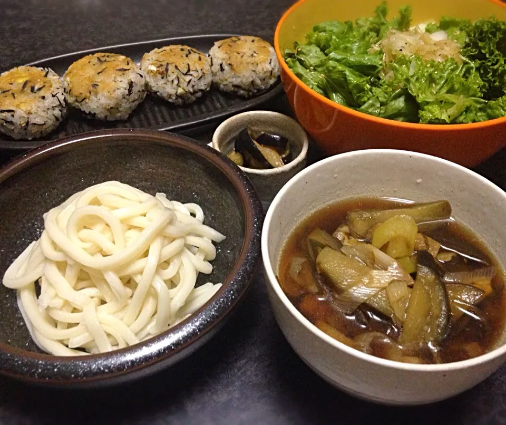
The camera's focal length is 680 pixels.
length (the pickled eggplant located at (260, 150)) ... 4.2 cm
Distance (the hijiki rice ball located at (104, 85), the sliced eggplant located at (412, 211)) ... 26.3 cm
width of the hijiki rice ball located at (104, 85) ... 6.5 cm
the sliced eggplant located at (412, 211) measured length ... 6.2 cm
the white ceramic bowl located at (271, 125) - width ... 6.3 cm
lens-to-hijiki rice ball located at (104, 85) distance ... 53.1 cm
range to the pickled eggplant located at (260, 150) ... 49.0 cm
